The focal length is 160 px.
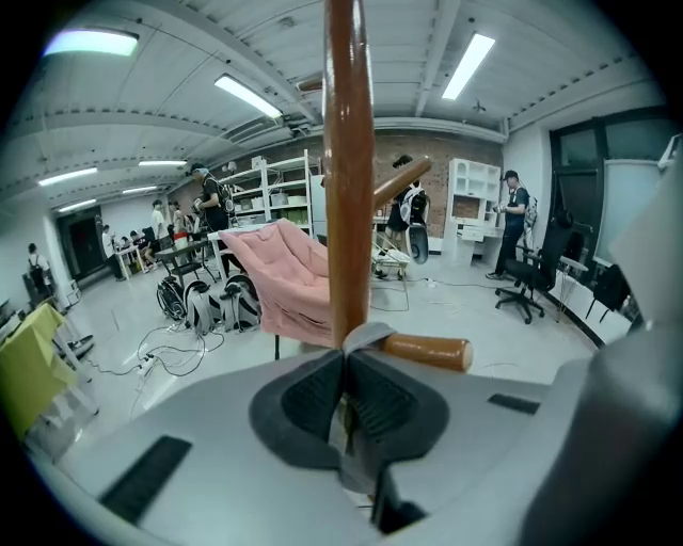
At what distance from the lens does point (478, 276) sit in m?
1.981

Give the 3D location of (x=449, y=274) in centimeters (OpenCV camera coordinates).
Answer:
(156.7, 4.7, 208.4)

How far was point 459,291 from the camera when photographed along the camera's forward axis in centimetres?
165.5

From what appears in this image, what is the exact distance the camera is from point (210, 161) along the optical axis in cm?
321.0

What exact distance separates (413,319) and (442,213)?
245.3cm

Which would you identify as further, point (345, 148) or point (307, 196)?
point (307, 196)

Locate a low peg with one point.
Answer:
(427,349)

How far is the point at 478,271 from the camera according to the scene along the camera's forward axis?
214.1cm

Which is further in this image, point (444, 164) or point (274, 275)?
point (444, 164)

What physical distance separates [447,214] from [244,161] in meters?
4.677

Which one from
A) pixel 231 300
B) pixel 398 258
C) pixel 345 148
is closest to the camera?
pixel 345 148

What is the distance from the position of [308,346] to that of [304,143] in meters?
3.626

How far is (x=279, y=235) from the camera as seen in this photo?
1.021 meters

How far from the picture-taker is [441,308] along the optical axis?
140.0 centimetres

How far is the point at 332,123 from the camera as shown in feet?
0.243

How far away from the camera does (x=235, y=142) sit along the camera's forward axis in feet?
7.963

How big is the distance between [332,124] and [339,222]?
60 mm

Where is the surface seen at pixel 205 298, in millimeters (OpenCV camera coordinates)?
(-1135, 223, 1095)
